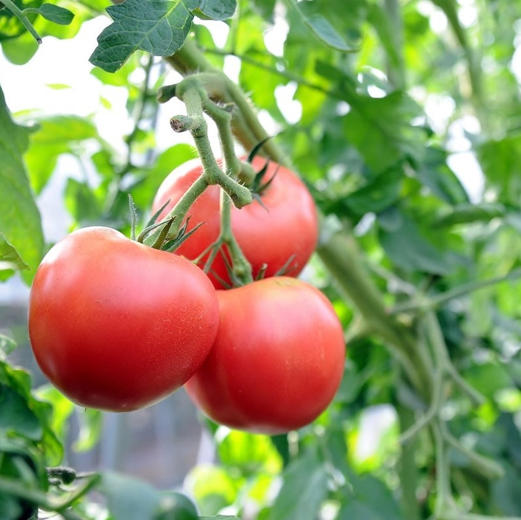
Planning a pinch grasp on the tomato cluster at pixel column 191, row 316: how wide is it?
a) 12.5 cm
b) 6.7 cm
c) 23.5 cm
a
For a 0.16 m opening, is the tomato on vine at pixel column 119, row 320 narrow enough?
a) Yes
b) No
a
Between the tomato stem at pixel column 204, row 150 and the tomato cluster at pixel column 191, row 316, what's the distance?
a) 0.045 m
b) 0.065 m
b
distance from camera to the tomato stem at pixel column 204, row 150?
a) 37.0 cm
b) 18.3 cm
a
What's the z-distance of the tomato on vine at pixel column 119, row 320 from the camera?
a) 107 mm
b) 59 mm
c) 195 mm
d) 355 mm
d
